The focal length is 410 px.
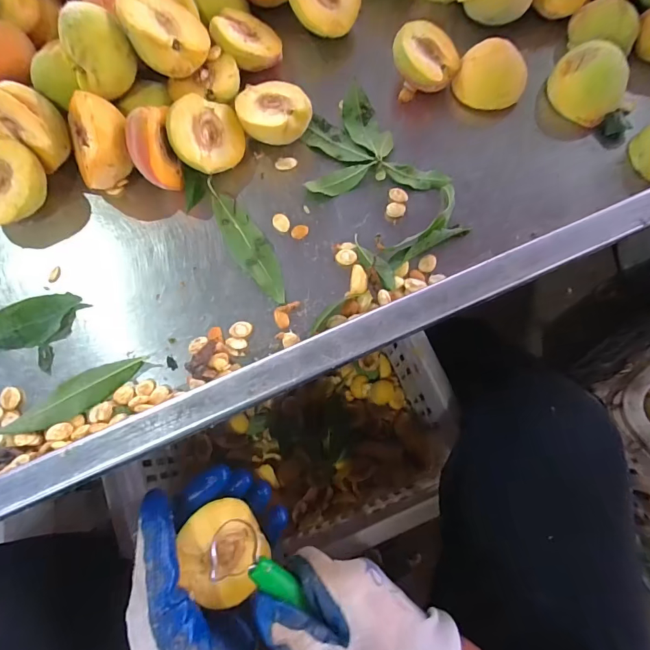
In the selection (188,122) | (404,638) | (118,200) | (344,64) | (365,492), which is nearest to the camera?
(404,638)

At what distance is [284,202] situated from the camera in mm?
337

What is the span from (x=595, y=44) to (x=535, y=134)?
0.265ft

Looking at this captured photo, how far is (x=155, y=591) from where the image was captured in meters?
0.240

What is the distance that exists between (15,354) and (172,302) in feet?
0.395

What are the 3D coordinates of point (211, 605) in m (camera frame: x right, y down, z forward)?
(-0.073, 0.181, 0.264)

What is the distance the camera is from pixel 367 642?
9.14 inches

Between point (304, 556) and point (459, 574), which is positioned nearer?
point (304, 556)

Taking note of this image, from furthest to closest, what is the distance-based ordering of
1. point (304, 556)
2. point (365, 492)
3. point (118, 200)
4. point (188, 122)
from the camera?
point (365, 492), point (118, 200), point (188, 122), point (304, 556)

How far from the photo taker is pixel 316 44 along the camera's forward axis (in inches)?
15.39

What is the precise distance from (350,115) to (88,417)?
12.61 inches

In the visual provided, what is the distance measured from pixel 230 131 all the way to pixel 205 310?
146 millimetres

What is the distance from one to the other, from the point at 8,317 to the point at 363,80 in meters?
0.361

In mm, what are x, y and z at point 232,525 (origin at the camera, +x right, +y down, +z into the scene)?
(-64, 139, 283)

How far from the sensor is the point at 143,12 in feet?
0.992

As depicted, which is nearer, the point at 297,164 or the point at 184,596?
the point at 184,596

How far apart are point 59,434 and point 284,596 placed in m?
0.185

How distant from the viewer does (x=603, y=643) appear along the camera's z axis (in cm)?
25.0

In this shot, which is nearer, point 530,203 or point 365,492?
point 530,203

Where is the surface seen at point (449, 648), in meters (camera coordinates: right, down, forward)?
(0.074, 0.192, 0.242)

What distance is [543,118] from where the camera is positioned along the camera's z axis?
354 mm

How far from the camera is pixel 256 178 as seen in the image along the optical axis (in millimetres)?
344

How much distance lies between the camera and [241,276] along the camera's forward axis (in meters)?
0.320
